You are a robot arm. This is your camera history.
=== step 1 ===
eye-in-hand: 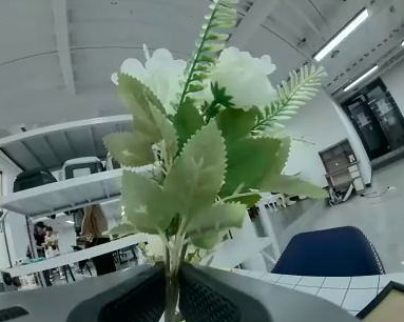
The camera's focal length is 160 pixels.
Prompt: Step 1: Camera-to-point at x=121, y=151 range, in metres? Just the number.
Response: 0.09

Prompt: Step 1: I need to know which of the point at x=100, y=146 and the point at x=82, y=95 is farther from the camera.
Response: point at x=82, y=95

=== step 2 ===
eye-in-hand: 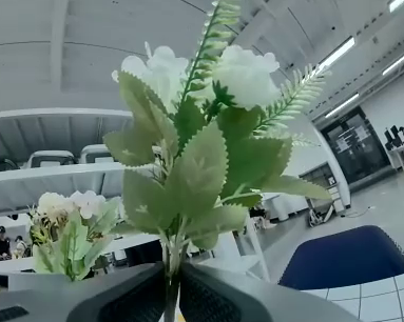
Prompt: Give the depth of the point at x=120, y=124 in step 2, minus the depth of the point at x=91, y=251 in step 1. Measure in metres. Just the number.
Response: 0.47

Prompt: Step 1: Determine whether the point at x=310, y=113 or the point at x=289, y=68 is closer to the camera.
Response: point at x=289, y=68

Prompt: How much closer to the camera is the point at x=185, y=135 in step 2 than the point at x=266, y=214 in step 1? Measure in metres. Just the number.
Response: 1.26

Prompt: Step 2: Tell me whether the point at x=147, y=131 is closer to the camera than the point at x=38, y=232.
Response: Yes.

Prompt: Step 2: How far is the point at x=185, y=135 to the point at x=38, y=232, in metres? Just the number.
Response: 0.24

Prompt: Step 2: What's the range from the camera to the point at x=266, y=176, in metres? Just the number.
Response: 0.10

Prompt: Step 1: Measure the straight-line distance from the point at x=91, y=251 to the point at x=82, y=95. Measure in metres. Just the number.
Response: 1.86

